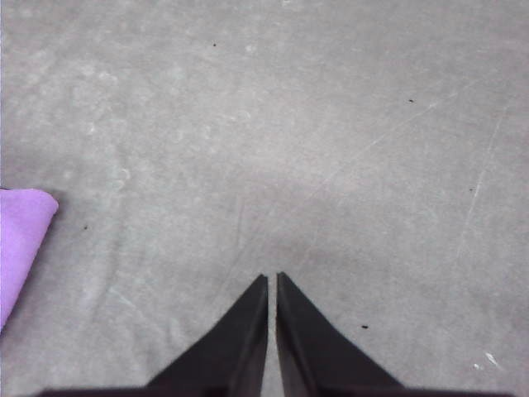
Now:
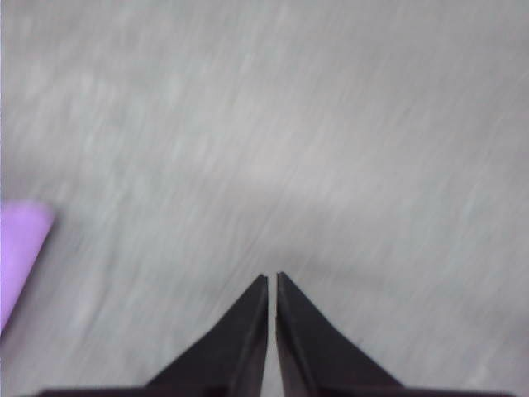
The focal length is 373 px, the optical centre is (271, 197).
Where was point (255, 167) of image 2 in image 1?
[258, 156]
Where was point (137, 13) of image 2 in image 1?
[138, 3]
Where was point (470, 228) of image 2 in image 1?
[474, 216]
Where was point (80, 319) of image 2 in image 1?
[84, 307]
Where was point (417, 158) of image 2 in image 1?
[420, 147]
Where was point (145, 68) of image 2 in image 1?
[147, 57]
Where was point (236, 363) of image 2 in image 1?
on the gripper
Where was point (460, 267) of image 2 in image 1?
[464, 254]
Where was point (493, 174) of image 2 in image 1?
[496, 163]
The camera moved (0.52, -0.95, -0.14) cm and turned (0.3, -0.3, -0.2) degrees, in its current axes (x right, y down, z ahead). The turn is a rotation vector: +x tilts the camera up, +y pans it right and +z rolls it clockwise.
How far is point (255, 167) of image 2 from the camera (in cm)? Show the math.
Same point in image 1: (258, 156)
Lens distortion: small
Corrected for the turn = (258, 156) rotated by (-0.3, 0.3, 0.2) degrees = (260, 158)
Disparity in y = 158 − 167 = -9 px, too small to triangulate
Depth ≈ 38.1 cm
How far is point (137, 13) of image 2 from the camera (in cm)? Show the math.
Same point in image 1: (138, 3)
Lens distortion: small
Corrected for the turn = (138, 3) rotated by (-0.3, 0.3, 0.2) degrees = (141, 5)
Disparity in y = 5 − 13 = -8 px, too small to triangulate
Depth ≈ 46.6 cm
